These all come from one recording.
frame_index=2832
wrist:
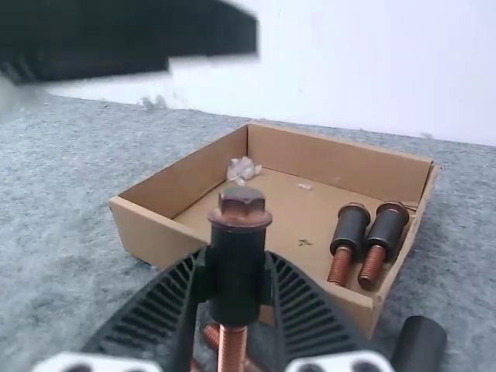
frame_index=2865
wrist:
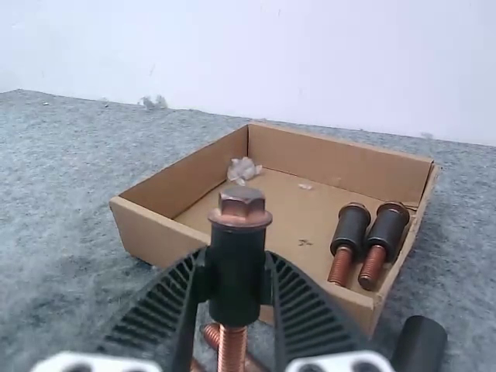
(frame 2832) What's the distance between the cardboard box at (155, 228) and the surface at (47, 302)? Roughly 3.2 inches.
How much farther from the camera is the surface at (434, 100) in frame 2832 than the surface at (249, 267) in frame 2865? 10.5 inches.
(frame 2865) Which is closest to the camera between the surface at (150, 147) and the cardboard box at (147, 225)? The cardboard box at (147, 225).
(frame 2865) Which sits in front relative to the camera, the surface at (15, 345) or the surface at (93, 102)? The surface at (15, 345).
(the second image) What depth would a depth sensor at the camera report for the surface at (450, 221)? Roughly 10.1 inches.
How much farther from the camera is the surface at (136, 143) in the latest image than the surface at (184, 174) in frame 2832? 5.6 inches.
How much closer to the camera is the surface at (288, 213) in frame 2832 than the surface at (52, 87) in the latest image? 13.1 inches.
